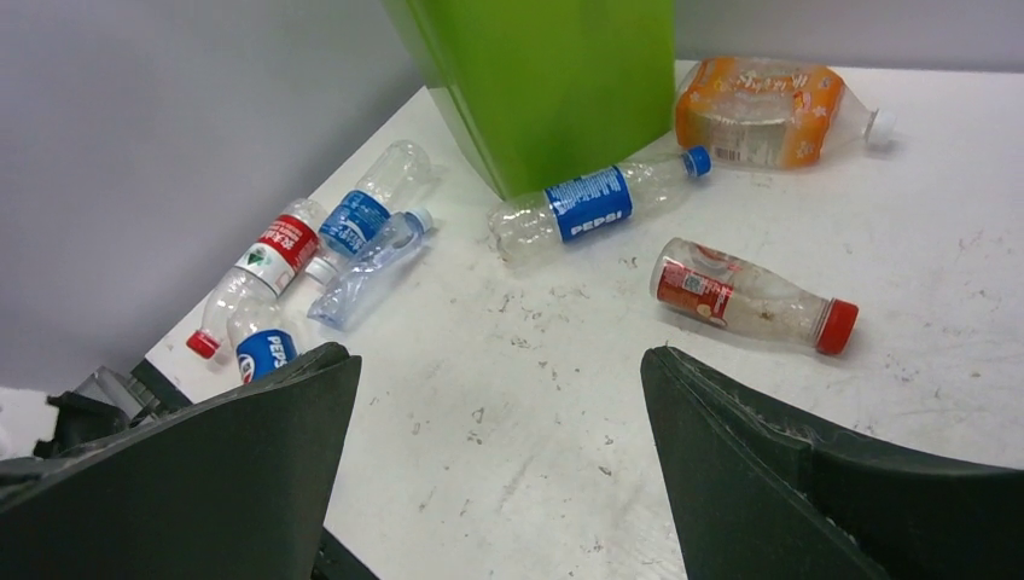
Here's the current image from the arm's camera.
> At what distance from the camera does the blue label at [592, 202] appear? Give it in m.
0.518 m
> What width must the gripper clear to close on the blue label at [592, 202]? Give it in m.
0.074 m
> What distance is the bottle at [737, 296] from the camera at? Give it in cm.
39.7 cm
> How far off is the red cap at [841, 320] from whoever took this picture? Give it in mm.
371 mm
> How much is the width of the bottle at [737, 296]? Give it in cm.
5.4 cm
